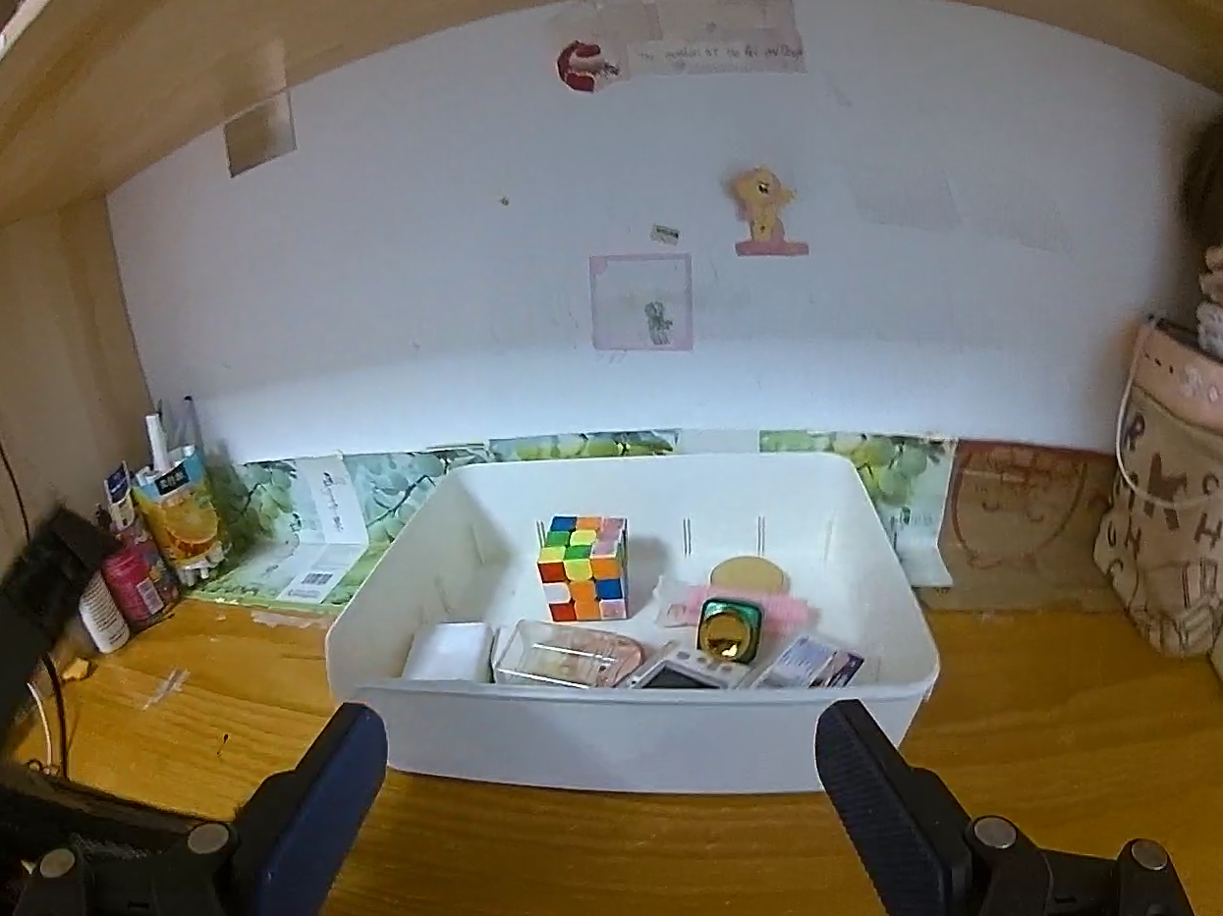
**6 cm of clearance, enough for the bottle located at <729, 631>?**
Yep.

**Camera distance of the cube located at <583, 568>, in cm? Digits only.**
40.7

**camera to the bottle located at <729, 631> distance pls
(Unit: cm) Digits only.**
35.2

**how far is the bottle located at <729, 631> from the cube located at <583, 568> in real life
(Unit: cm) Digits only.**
10.9

